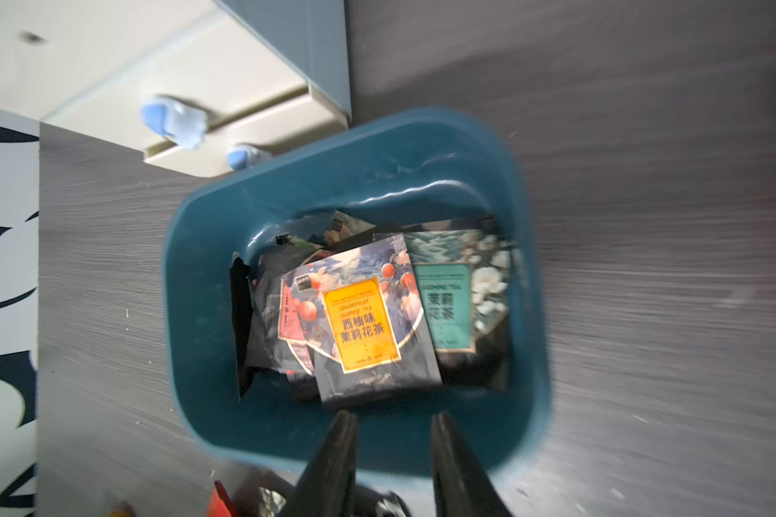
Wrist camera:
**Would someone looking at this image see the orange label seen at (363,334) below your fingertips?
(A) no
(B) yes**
A

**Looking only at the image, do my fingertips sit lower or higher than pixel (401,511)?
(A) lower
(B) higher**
B

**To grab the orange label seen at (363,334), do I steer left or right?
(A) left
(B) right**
A

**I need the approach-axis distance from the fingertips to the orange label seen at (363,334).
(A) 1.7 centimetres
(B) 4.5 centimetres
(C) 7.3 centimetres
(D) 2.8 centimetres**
C

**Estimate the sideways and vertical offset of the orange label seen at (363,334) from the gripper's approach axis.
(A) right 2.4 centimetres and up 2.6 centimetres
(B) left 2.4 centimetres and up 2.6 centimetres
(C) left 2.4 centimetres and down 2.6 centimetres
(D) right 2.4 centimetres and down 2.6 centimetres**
C

